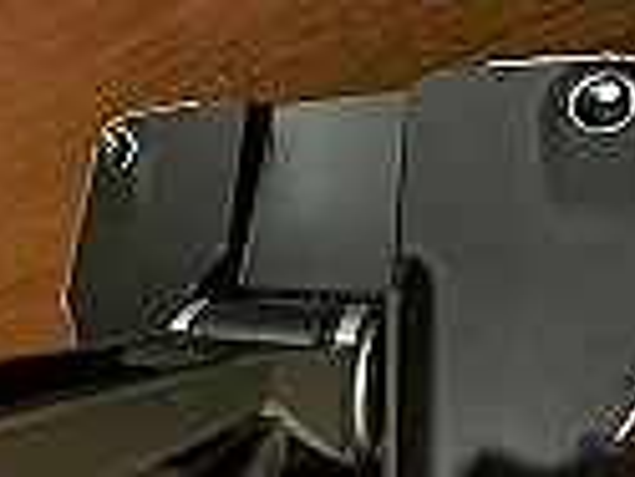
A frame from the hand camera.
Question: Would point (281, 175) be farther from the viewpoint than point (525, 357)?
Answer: yep

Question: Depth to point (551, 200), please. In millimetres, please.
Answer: 381mm

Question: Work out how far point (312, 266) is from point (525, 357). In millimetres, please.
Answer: 224mm

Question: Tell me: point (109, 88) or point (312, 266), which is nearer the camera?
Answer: point (312, 266)

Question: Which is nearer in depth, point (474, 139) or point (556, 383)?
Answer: point (556, 383)

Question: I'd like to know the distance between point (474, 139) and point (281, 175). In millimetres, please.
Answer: 218mm

